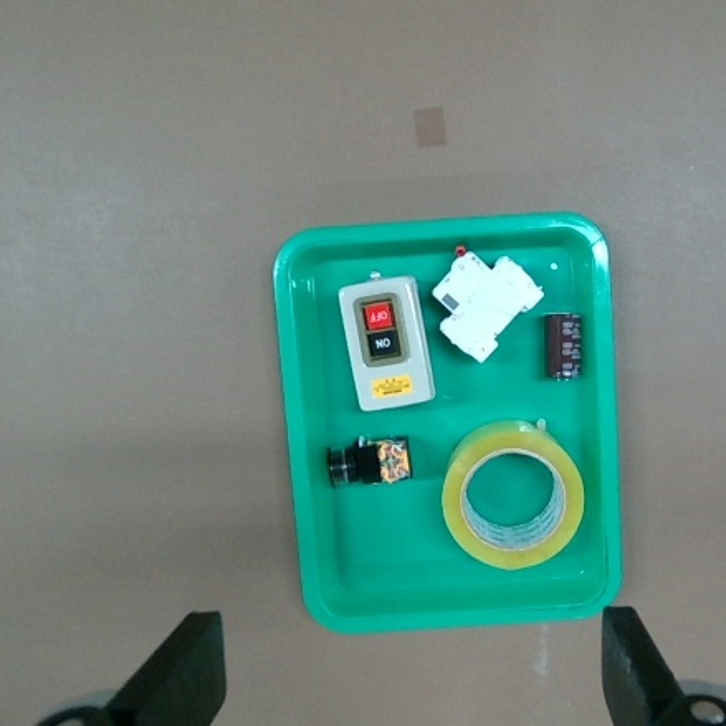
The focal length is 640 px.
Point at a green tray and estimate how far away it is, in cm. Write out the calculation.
Pixel: (382, 563)
Opposite edges: (438, 220), (463, 624)
Size in the image = √((463 − 438)² + (624 − 220)²) = 405 px
Actual size ≈ 33.3 cm
Depth = focal length × actual size / size in the image = 640 × 33.3 / 405 = 52.6 cm
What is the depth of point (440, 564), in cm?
55.4
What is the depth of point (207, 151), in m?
0.516
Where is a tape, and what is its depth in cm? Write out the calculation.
Pixel: (511, 546)
Opposite edges: (470, 435), (551, 556)
Size in the image = √((551 − 470)² + (556 − 435)²) = 146 px
Actual size ≈ 11.4 cm
Depth = focal length × actual size / size in the image = 640 × 11.4 / 146 = 50.0 cm
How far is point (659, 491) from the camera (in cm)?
55.0
